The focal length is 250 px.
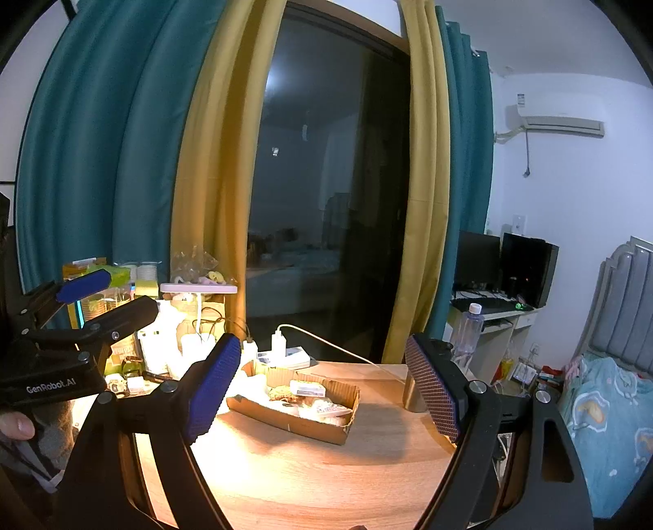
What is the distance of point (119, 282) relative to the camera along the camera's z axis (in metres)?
0.44

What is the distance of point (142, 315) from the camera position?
0.405 feet

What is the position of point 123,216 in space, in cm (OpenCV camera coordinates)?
(-60.4, -15.2, 57.1)

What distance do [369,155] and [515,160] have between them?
1.49m

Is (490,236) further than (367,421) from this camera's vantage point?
Yes

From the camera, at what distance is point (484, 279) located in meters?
1.46

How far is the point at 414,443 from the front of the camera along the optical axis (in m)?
0.39

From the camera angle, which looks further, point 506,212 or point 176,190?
point 506,212

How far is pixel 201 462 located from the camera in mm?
300

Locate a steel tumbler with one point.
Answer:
[412, 387]

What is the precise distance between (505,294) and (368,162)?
132.7 centimetres

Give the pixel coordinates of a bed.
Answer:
(604, 391)

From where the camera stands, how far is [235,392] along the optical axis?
1.408ft

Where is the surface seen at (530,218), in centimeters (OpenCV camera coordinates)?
(163.6, -37.8, 144.9)

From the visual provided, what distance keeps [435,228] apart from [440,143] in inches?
15.04

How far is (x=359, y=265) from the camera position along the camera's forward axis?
120.6cm

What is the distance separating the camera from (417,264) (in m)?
1.01

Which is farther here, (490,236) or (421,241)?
(490,236)

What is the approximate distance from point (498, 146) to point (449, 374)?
2350 millimetres
